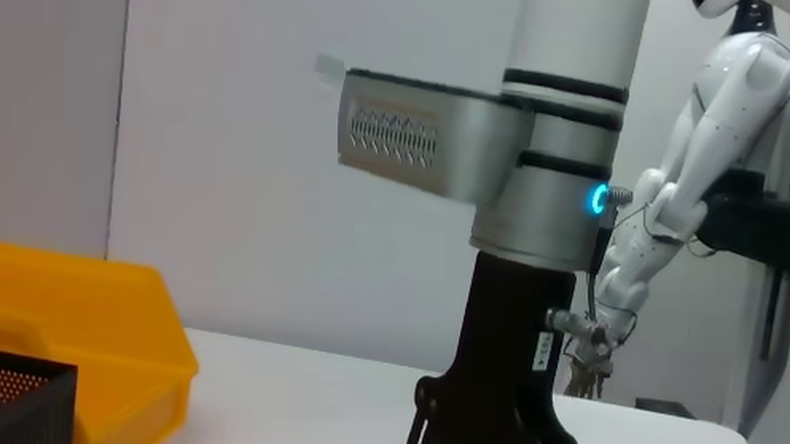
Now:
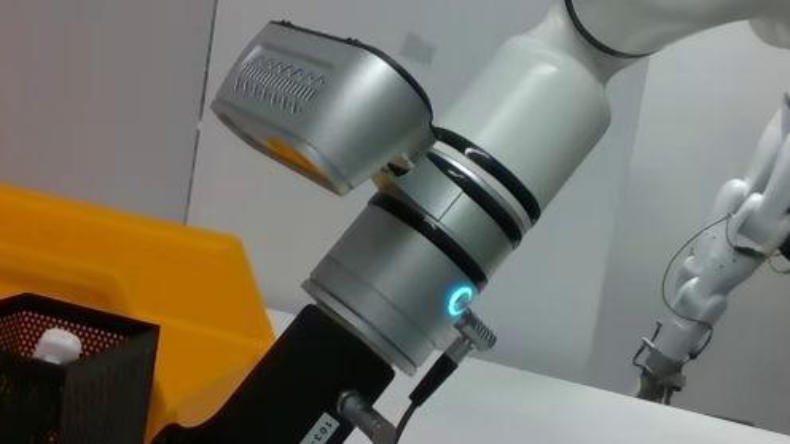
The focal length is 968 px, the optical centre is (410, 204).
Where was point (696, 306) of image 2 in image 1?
[620, 294]
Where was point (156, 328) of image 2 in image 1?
[75, 368]
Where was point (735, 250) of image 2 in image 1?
[653, 239]
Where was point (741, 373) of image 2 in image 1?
[668, 355]
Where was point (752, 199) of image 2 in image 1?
[667, 188]
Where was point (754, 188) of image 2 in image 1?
[668, 177]
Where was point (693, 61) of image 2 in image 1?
hidden
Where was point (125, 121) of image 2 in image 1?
[37, 153]
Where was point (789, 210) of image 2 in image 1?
[702, 197]
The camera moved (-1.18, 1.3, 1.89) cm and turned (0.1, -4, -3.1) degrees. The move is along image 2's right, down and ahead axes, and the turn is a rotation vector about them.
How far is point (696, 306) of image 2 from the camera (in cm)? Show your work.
Same point in image 1: (620, 294)
Lens distortion: small
Without the rotation = (620, 294) rotated by (-0.1, 4, 3.1) degrees = (687, 311)
Parallax in x = 687 − 696 = -9 px, too small to triangulate
Estimated depth ≈ 191.5 cm
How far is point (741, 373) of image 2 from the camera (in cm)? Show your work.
Same point in image 1: (668, 355)
Lens distortion: small
Without the rotation = (668, 355) rotated by (-0.1, 4, 3.1) degrees = (733, 376)
Parallax in x = 733 − 741 = -8 px, too small to triangulate
Estimated depth ≈ 250.6 cm
